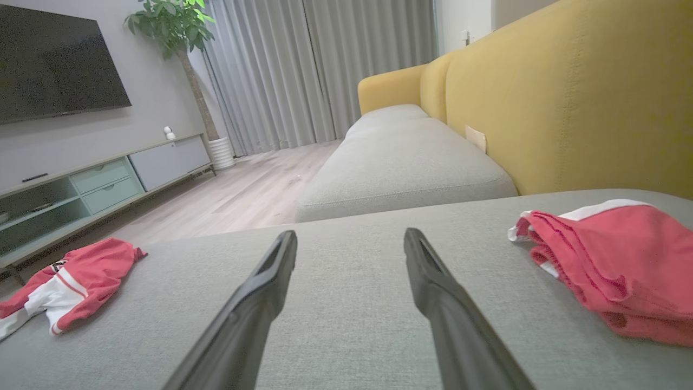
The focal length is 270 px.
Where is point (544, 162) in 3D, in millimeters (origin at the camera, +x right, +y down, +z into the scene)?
(408, -112, 539)

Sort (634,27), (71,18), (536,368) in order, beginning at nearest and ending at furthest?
(536,368) → (634,27) → (71,18)

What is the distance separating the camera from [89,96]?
205.7 centimetres

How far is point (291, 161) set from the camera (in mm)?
3014

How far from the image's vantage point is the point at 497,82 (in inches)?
28.17

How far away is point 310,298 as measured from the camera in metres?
0.280

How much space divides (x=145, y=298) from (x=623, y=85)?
80.4cm

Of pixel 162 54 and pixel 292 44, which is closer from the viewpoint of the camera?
pixel 162 54

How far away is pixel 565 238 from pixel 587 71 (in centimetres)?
40.3

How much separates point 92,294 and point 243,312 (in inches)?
16.09

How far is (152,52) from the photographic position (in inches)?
110.18

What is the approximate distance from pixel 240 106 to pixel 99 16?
1.747 m

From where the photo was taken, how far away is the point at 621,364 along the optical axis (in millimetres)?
167

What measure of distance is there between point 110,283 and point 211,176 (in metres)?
3.099

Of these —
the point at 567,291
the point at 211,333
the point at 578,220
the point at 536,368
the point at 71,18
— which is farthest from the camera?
the point at 71,18

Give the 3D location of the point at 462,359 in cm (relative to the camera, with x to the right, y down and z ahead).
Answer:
(2.7, 3.4, 6.2)

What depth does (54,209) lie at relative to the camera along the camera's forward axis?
164.0cm

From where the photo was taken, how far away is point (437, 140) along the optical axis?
0.934m

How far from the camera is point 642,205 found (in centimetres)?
25.6

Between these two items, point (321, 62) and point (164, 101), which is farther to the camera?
point (321, 62)

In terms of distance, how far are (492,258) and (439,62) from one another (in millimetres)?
1692

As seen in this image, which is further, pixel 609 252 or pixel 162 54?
pixel 162 54

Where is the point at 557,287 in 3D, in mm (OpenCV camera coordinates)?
(189, 63, 233)
